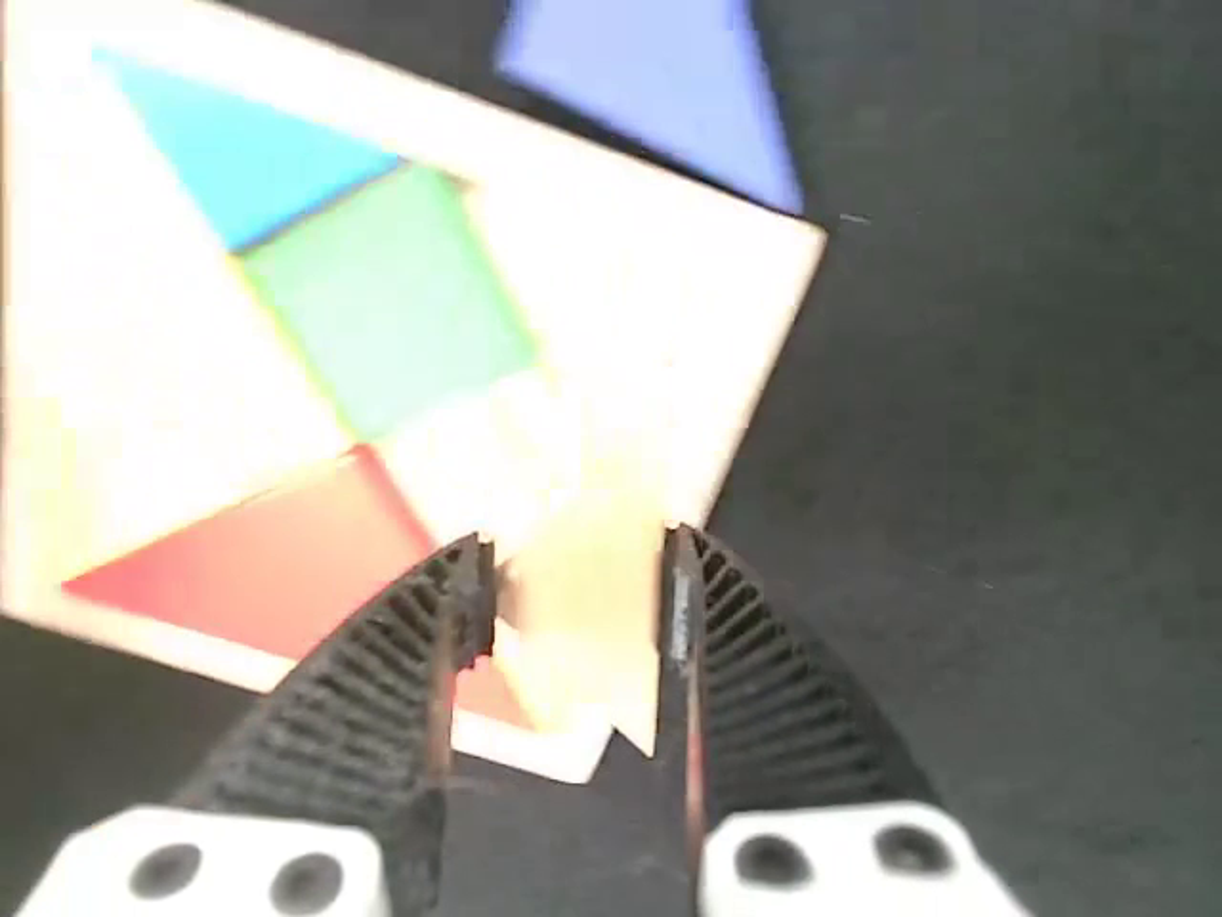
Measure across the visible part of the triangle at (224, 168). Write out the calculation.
Physical span ≈ 1.9 cm
Opposite edges: (208, 214), (248, 103)
Apparent span = √((248 - 208)² + (214 - 103)²) = 118 px
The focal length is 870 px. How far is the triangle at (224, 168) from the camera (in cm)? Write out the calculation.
Distance from the camera = focal length × physical span / apparent span = 870 × 1.9 / 118 = 14.0 cm
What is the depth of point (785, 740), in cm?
9.0
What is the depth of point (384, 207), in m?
0.141
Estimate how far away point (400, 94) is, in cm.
13.2
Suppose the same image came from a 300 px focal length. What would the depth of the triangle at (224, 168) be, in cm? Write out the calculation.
Distance from the camera = focal length × physical span / apparent span = 300 × 1.9 / 118 = 4.8 cm
